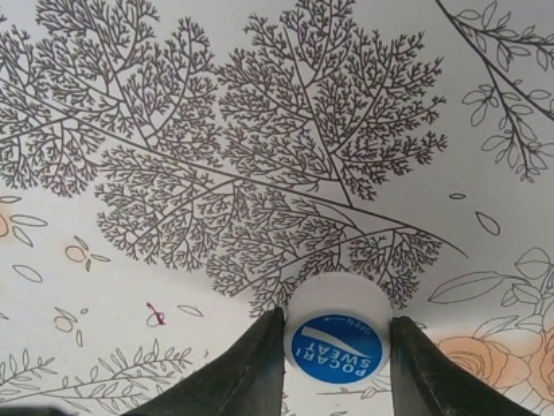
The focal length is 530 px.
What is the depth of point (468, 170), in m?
0.13
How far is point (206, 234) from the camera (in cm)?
14.2
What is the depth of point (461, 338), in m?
0.15
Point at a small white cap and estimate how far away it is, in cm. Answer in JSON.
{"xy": [339, 313], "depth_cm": 13.4}
